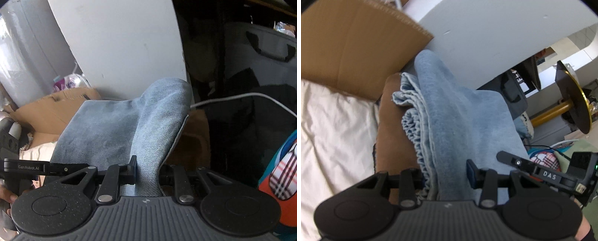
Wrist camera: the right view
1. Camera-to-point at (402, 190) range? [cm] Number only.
7
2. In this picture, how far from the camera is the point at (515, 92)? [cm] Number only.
56
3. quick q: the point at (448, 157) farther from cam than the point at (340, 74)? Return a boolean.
False
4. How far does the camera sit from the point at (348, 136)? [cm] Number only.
18
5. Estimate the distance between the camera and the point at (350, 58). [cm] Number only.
15
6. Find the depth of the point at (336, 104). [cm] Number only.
17
